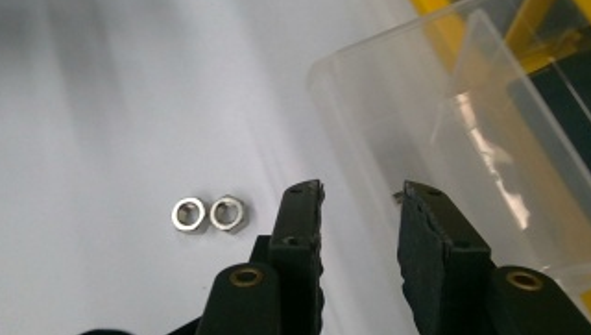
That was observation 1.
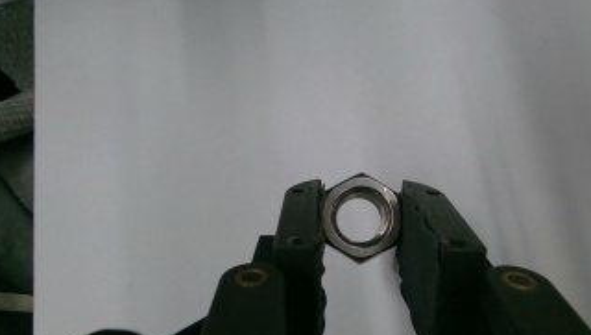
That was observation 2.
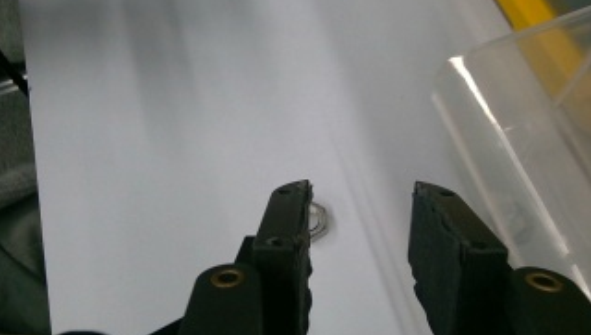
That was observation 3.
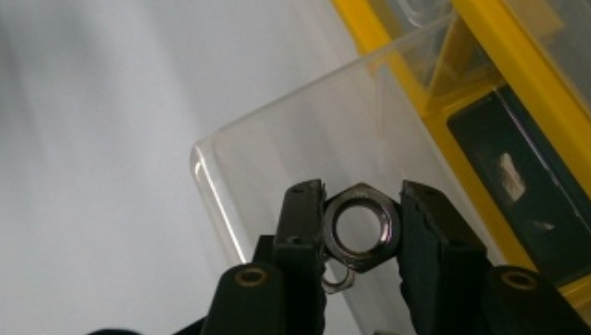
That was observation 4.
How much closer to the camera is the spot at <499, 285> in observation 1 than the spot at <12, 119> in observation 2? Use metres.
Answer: 0.224 m
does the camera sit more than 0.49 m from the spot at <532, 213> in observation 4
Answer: no
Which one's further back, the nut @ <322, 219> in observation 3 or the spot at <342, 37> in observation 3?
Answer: the spot at <342, 37> in observation 3
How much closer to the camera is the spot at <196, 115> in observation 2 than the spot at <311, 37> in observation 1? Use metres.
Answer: 0.110 m
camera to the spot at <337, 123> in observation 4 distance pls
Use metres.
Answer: approximately 0.183 m
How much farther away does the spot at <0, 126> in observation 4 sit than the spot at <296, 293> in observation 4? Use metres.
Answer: approximately 0.218 m
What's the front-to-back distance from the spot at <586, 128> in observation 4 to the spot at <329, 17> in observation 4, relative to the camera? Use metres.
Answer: approximately 0.165 m
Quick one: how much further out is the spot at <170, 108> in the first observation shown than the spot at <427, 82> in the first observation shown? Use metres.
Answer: approximately 0.072 m
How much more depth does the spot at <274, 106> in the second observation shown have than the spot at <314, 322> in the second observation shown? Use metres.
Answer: approximately 0.105 m
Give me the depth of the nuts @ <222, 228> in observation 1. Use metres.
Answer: approximately 0.247 m
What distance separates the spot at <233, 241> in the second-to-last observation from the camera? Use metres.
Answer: approximately 0.244 m
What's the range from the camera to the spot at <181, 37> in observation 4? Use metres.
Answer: approximately 0.289 m
